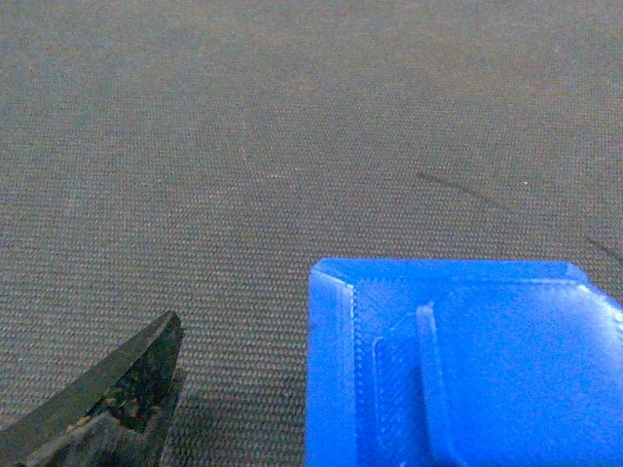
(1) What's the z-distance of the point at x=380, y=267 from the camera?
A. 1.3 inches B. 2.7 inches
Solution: B
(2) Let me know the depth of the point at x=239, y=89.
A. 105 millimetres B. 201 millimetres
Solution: B
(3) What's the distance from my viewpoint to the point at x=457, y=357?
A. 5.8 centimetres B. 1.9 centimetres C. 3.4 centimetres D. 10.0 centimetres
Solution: A
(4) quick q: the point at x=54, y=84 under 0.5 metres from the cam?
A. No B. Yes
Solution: B
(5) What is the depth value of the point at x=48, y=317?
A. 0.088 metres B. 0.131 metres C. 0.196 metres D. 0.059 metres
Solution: B
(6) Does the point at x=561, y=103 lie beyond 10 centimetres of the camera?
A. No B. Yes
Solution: B
